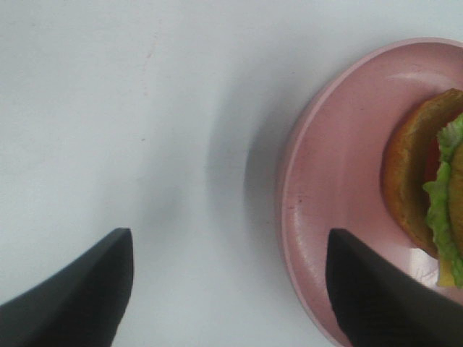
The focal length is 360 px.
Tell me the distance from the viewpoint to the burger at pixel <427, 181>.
about 21.5 centimetres
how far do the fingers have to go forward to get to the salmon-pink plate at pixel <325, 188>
about 10.7 centimetres
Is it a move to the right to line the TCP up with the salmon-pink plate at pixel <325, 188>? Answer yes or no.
yes
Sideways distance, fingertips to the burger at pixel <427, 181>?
right 11.7 centimetres
